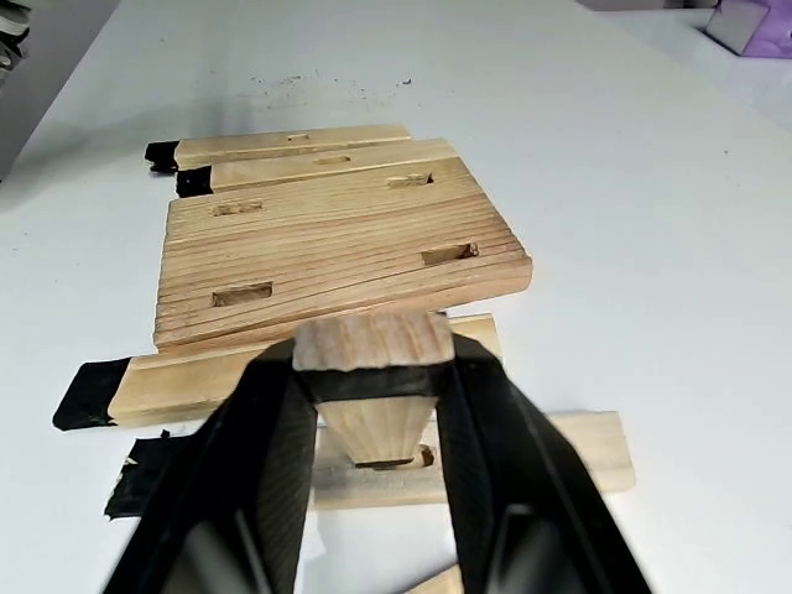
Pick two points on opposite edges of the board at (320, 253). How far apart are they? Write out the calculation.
Real size ≈ 22.6 cm
Edge pixels: (159, 279), (507, 225)
Size in pixels = √((507 - 159)² + (279 - 225)²) = 352 px
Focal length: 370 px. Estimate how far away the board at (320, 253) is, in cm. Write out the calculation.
Distance from the camera = focal length · real size / size in pixels = 370 · 22.6 / 352 = 23.8 cm
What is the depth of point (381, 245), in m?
0.249
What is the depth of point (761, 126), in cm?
38.1
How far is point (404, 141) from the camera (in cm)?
32.6
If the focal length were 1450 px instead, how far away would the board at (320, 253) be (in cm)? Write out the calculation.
Distance from the camera = focal length · real size / size in pixels = 1450 · 22.6 / 352 = 93.1 cm
